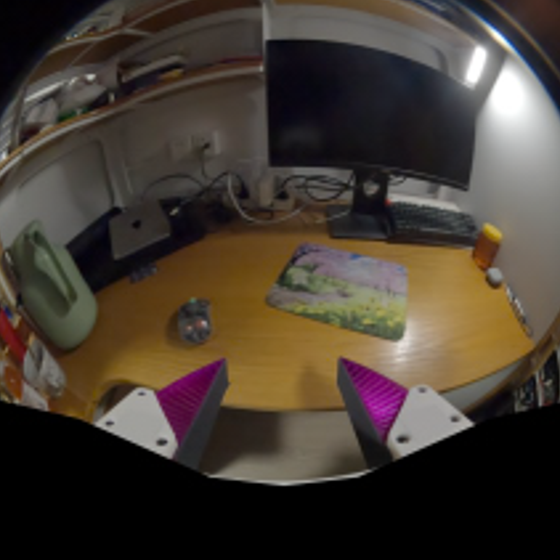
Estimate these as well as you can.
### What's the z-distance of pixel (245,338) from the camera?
About 14.8 in

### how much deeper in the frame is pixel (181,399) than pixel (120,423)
About 1.4 in

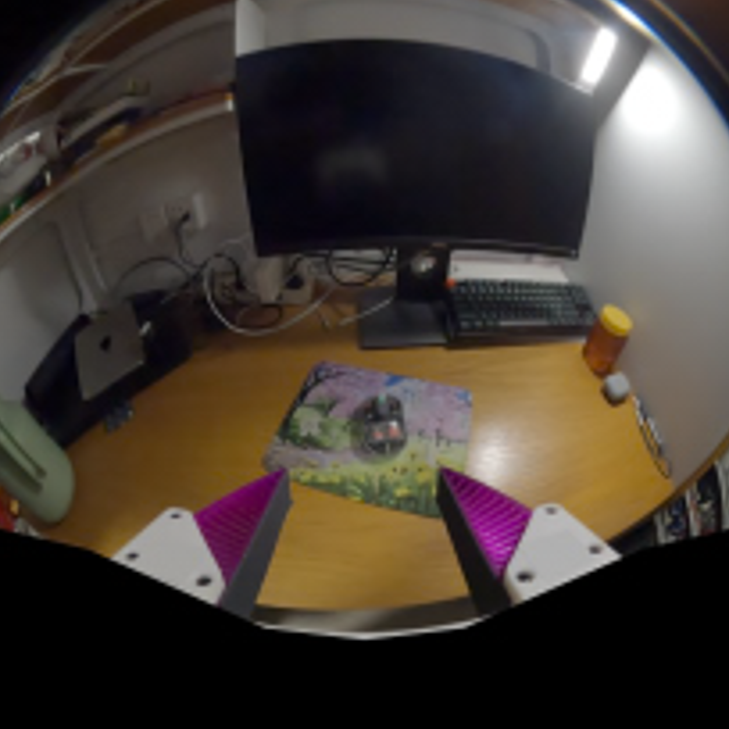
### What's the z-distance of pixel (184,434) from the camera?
About 16.9 in

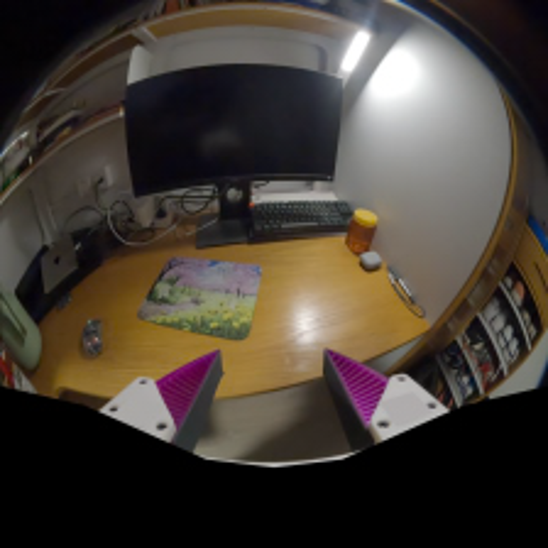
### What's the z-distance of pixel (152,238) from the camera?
About 24.3 in

